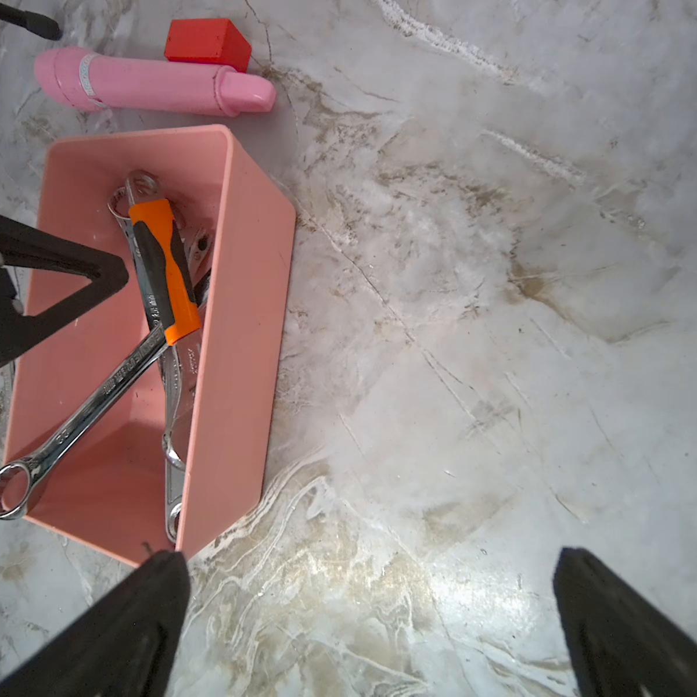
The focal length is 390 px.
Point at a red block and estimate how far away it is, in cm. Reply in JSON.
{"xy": [201, 39], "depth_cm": 29.4}
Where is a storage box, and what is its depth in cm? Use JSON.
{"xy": [100, 504], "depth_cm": 27.1}
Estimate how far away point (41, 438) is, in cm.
27.0
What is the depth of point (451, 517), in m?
0.24
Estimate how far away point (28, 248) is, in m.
0.19
